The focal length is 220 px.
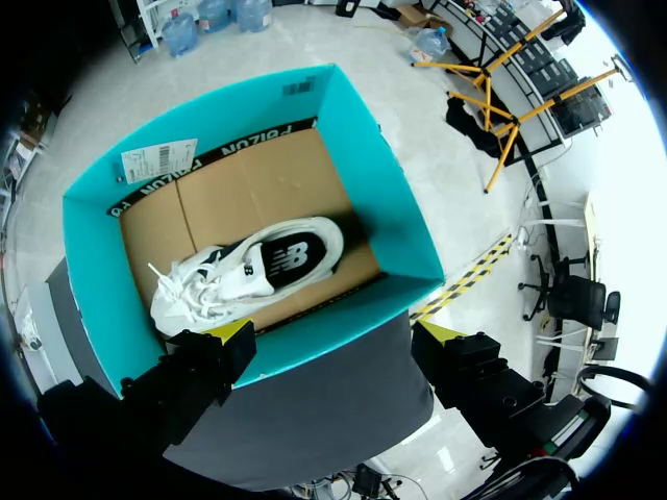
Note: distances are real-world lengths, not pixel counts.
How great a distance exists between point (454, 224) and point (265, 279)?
145.7cm

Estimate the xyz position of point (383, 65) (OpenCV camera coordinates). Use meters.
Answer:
(0.396, -1.504, 1.350)

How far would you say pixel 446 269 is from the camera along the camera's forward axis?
51.29 inches

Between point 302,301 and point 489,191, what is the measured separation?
183.2 cm

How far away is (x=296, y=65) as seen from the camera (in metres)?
1.18

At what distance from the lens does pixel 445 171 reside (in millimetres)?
1365

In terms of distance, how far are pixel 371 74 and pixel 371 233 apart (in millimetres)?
1651

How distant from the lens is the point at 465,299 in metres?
1.32

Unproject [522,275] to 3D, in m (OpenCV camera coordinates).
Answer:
(1.773, 0.284, 1.515)

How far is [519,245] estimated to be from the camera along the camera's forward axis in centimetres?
149.4

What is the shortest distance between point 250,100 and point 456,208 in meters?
1.50

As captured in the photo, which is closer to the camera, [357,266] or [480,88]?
[357,266]

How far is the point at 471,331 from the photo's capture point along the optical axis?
1.33 meters

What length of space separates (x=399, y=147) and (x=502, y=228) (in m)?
1.14

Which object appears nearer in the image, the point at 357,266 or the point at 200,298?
the point at 200,298

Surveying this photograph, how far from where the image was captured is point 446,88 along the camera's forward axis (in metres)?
1.50

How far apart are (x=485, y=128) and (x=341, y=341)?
2.15 m

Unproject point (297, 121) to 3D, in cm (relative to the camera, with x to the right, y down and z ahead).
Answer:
(-5.9, -19.5, 30.5)

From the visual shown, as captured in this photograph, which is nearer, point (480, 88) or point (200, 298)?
point (200, 298)

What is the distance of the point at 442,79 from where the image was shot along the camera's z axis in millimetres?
1504

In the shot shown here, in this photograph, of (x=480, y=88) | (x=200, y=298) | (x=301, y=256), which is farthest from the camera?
(x=480, y=88)

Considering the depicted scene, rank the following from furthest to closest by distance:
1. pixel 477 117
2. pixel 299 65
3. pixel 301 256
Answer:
pixel 477 117 → pixel 299 65 → pixel 301 256

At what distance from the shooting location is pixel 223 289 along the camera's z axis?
21.0 centimetres
